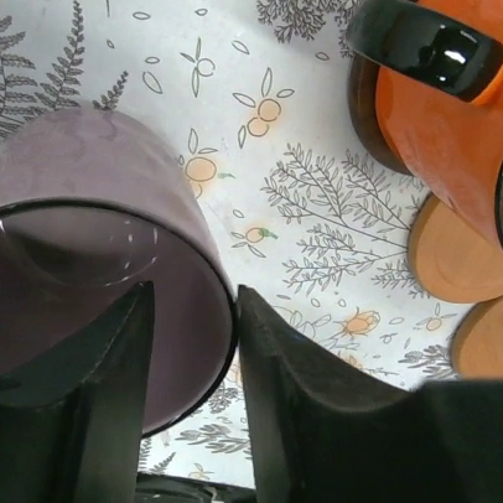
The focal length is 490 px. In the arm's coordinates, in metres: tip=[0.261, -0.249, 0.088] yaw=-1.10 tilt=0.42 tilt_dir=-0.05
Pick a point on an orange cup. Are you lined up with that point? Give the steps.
Orange cup: pixel (489, 84)
Where the gripper would land: (161, 201)
Error right in the image: about 0.069 m
Error up in the image: about 0.065 m
Image right, in the arm's axes = (cos(yaw), sin(yaw)) = (cos(-1.10), sin(-1.10)) = (0.454, -0.891)
Image up, in the arm's axes = (-sin(yaw), cos(yaw)) = (0.891, 0.454)
Move = error right * image right + error up * image up = 0.069 * (0.454, -0.891) + 0.065 * (0.891, 0.454) = (0.089, -0.032) m
Goal = tip + move = (0.261, -0.249) + (0.089, -0.032) = (0.350, -0.281) m
Distance to move = sqrt(0.089^2 + (-0.032)^2) = 0.095 m
Lined up (within 0.02 m)? 0.095 >= 0.02, so no
